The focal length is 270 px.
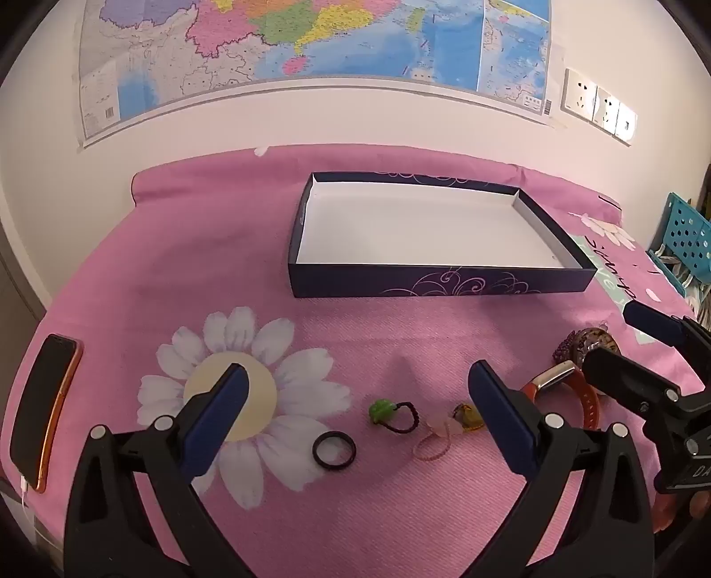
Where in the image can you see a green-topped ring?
[382,411]

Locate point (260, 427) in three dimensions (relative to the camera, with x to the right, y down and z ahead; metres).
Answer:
(-0.054, 0.077, 0.130)

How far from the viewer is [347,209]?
11.95 inches

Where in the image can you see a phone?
[45,409]

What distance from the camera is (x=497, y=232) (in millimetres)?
288

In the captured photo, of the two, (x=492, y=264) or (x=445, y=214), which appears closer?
(x=492, y=264)

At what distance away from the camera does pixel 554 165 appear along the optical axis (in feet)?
1.27

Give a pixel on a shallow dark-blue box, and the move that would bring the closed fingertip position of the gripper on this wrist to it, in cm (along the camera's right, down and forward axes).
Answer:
[440,285], offset (6.3, -3.6, 7.0)

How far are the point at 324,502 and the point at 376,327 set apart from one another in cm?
11.8

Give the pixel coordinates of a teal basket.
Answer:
(685, 236)

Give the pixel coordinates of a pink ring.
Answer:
[431,449]

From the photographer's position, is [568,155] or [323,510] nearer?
[323,510]

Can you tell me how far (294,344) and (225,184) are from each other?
335mm

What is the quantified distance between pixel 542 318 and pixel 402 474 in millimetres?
171

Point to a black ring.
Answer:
[334,449]

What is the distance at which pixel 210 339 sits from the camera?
0.557 feet

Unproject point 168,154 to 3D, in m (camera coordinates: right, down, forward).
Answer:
(-0.341, -0.239, 0.362)

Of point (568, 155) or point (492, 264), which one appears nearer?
point (492, 264)

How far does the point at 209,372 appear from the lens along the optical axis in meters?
0.15

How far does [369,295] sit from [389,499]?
141 mm

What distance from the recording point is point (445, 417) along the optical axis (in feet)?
0.46

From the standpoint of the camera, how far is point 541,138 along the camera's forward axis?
0.35 m

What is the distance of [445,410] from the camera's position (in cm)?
14.2
